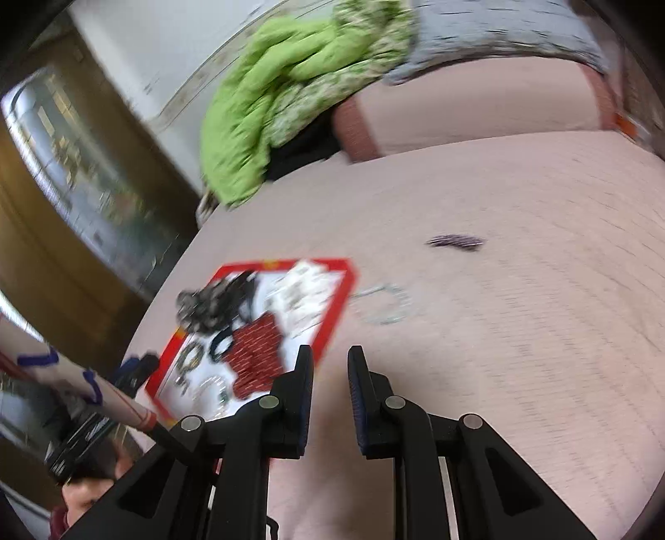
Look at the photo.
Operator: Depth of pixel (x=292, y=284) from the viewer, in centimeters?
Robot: Roughly 30 centimeters.
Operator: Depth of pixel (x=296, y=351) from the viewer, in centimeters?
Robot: Roughly 27 centimeters.
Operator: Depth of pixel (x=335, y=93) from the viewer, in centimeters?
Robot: Roughly 50 centimeters.
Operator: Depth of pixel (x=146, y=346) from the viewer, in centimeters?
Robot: Roughly 48 centimeters.
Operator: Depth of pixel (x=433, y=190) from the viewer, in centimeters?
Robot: Roughly 36 centimeters.
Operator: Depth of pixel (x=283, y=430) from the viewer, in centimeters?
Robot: Roughly 7 centimeters.
